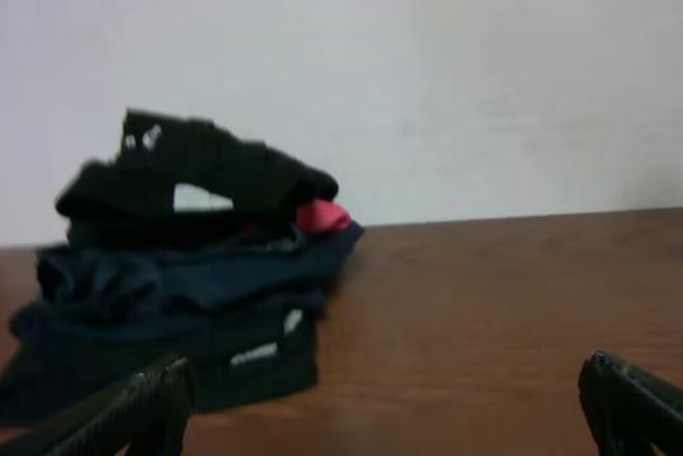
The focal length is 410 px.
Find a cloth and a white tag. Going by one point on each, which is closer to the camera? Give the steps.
Cloth: at (323, 217), depth ≈ 42.5 cm
White tag: at (192, 198), depth ≈ 35.2 cm
Compare the depths: 35.2 < 42.5
Closer to the camera: white tag
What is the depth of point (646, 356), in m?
0.37
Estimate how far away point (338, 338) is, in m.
0.40
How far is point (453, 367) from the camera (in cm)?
36.4
